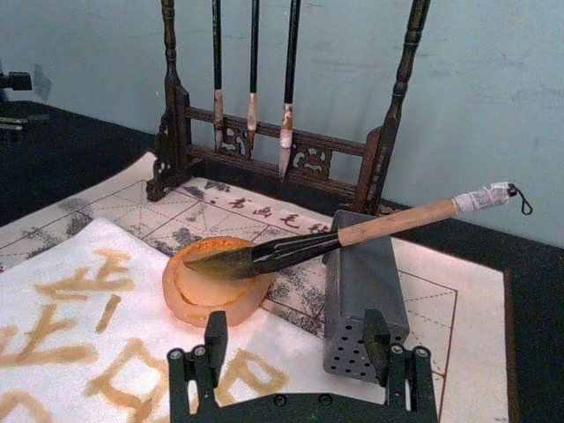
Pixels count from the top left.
Operator: Checking: how far is the spot at (540, 147) from my camera right now?
[A] 37 cm
[B] 18 cm
Robot: A
Operator: What's the depth to the spot at (179, 366)?
[A] 25 cm
[B] 13 cm
Robot: B
Operator: How much is the distance from the spot at (395, 100) to the spot at (267, 300)?
[A] 21 cm
[B] 72 cm
[C] 39 cm
[D] 133 cm
Robot: A
Operator: What's the range from the camera to the spot at (395, 100)?
[A] 19 cm
[B] 31 cm
Robot: B
Operator: In this picture, how far from the camera is the spot at (546, 214)?
[A] 25 cm
[B] 39 cm
[C] 16 cm
Robot: B
Operator: Please tell me whether the spot at (487, 314) or the spot at (486, 112) is farther from the camera.
[A] the spot at (487, 314)
[B] the spot at (486, 112)
Robot: B
Operator: The spot at (267, 300): less than 40 cm from camera?
[A] Yes
[B] No
Robot: A
